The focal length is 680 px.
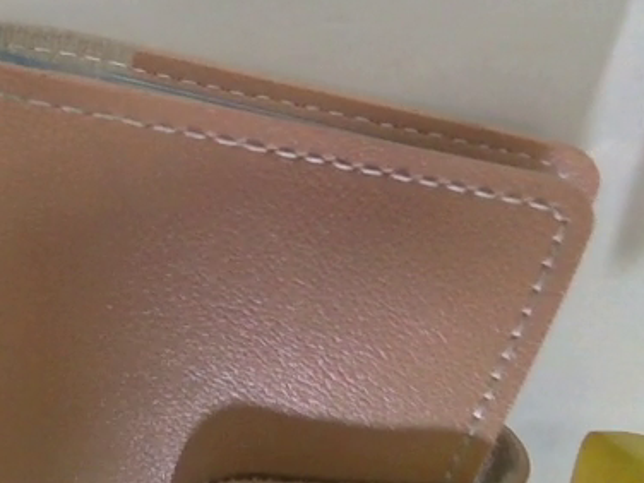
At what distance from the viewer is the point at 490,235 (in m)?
0.07

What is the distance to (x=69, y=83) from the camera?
58 mm

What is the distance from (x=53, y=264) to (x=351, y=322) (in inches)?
1.17

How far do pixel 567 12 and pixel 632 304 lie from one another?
0.04 metres

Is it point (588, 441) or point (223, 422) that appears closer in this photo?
point (223, 422)

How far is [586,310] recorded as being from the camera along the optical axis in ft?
0.33

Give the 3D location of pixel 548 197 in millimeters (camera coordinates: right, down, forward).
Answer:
(21, -4, 66)

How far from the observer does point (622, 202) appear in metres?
0.10

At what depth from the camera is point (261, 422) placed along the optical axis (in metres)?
0.07

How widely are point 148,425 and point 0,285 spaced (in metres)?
0.02

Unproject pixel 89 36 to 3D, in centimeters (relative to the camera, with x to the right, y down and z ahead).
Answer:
(-2.8, -2.4, 7.7)

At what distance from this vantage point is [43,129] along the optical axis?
0.06 metres

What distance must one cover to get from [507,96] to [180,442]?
0.06m

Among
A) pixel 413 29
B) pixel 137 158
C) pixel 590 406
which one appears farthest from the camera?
pixel 590 406

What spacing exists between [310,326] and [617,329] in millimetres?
57

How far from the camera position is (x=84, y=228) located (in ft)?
0.20

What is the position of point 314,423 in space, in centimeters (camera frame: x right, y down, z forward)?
(-0.1, 1.9, 7.1)

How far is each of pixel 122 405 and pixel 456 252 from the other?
0.04 metres

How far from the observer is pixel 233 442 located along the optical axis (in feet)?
0.23

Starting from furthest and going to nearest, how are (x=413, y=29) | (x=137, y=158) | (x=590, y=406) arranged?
(x=590, y=406) > (x=413, y=29) > (x=137, y=158)

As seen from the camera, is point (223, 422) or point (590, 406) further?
point (590, 406)

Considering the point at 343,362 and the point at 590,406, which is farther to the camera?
the point at 590,406

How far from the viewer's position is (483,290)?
0.07 metres
